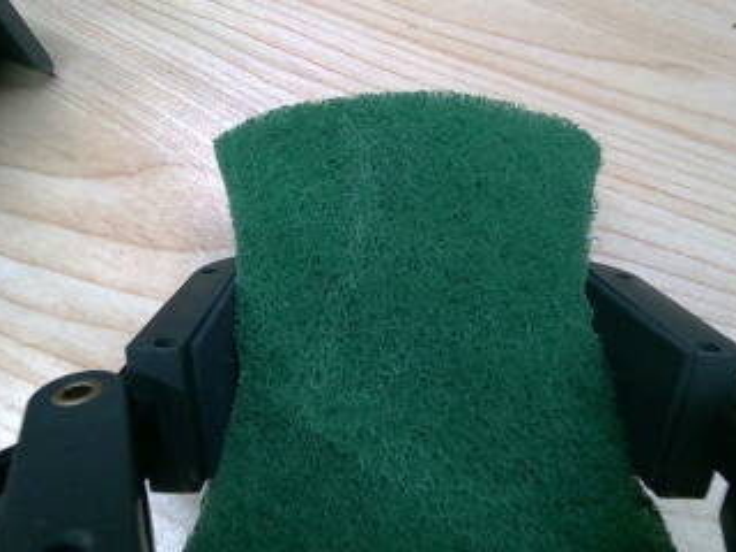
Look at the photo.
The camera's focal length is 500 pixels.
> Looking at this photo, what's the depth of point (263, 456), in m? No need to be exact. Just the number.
0.07
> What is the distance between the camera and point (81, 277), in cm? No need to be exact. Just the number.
12
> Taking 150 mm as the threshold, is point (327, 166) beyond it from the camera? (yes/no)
no
